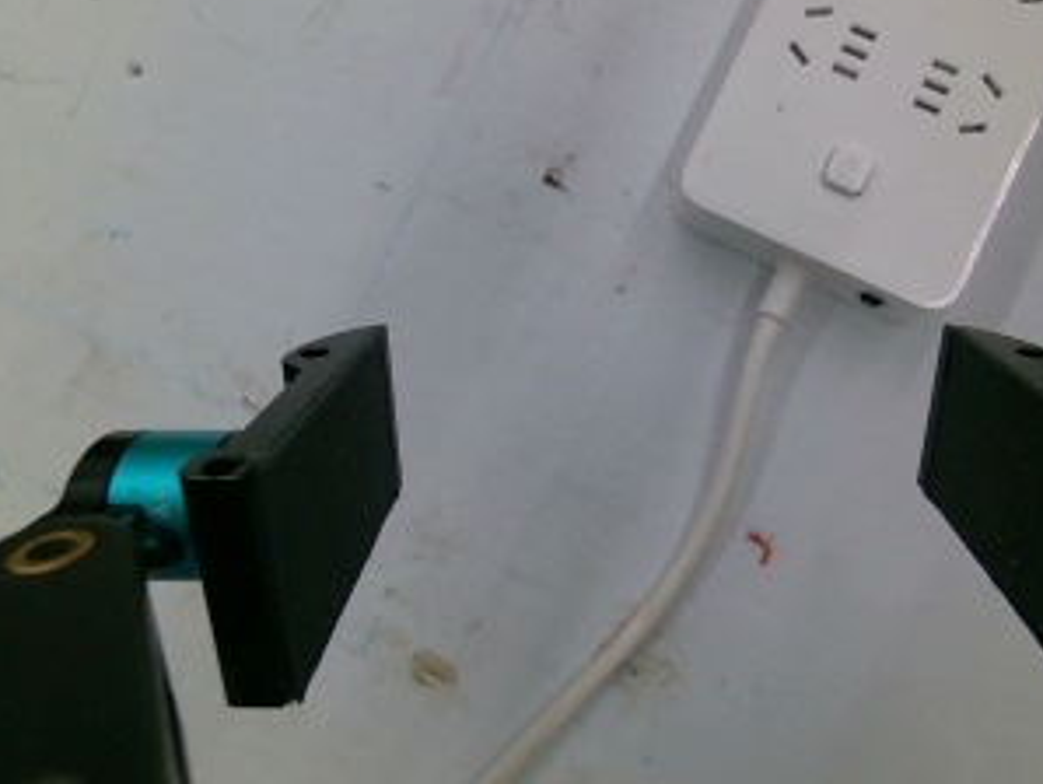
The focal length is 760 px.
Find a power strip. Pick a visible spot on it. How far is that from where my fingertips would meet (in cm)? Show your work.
Where the fingertips would meet: pixel (660, 414), depth ≈ 11.4 cm
Power strip: pixel (859, 145), depth ≈ 21.6 cm
Ahead = object depth − fingertip depth = 21.6 − 11.4 = 10.2 cm
Right of the fingertips ≈ 6.6 cm
Down from the fingertips ≈ -7.0 cm
Total distance = √(ahead² + right² + down²) = √(10.2² + 6.6² + (-7.0)²) = 14.0 cm
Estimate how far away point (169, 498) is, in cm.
7.8
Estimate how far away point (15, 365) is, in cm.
26.1
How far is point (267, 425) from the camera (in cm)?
8.0
